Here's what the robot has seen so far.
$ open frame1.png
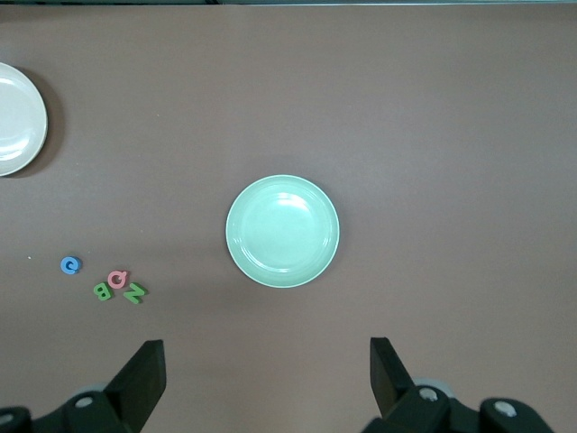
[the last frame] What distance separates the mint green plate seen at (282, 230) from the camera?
Roughly 63.2 centimeters.

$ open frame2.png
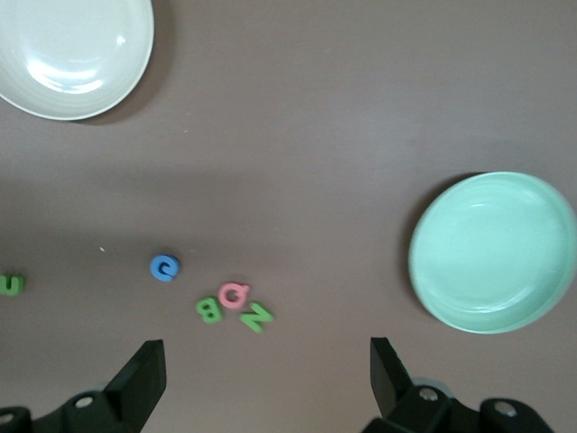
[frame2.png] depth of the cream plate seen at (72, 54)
Roughly 37.5 centimeters.

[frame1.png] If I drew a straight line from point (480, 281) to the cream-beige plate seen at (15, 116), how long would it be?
Roughly 89.0 centimeters.

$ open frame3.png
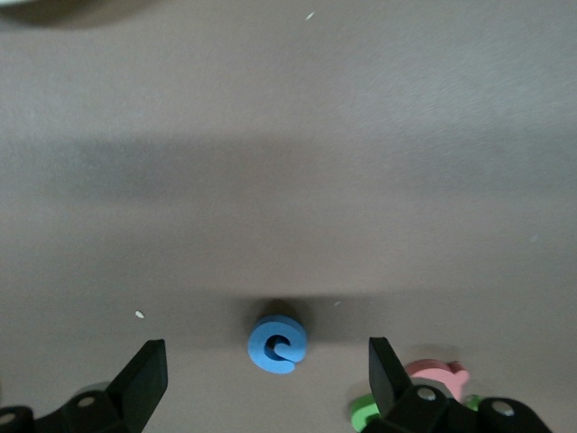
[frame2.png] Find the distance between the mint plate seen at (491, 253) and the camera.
Roughly 43.2 centimeters.

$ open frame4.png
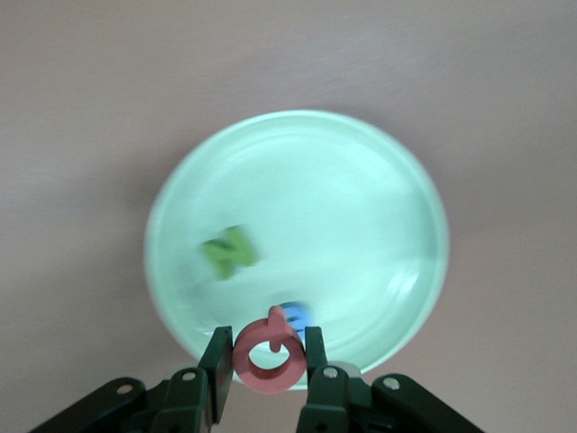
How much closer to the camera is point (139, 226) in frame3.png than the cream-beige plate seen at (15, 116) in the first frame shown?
43.0 centimeters.

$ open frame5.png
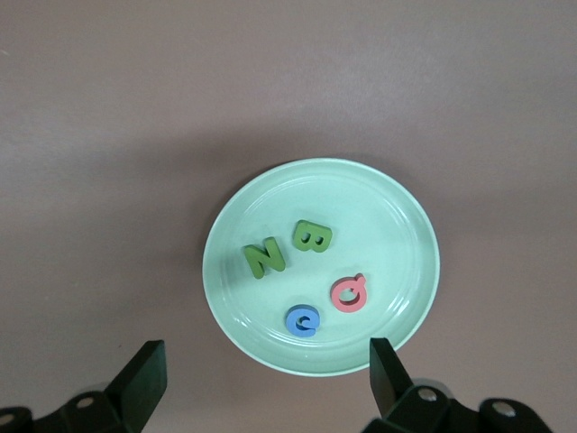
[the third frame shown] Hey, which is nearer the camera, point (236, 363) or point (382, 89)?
Point (382, 89).

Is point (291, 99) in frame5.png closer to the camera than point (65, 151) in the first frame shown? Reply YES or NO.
YES.

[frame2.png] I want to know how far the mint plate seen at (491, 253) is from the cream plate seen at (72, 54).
Roughly 53.8 centimeters.

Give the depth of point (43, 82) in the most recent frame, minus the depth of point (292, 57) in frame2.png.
-11.5 centimeters.

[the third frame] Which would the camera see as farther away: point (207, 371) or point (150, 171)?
Point (207, 371).

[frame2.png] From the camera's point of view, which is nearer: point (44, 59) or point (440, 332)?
Point (44, 59).

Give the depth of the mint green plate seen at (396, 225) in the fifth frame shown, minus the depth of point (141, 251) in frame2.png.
-12.3 centimeters.

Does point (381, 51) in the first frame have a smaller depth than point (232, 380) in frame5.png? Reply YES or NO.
NO.

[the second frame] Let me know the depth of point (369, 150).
Roughly 41.1 centimeters.

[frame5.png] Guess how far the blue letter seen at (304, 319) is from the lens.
Roughly 32.1 centimeters.

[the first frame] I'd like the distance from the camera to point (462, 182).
Roughly 63.2 centimeters.

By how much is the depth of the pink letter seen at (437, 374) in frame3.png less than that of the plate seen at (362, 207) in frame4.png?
5.7 centimeters.

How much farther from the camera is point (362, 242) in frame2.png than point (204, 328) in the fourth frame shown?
17.3 centimeters.

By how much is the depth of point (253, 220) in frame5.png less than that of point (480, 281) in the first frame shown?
34.0 centimeters.

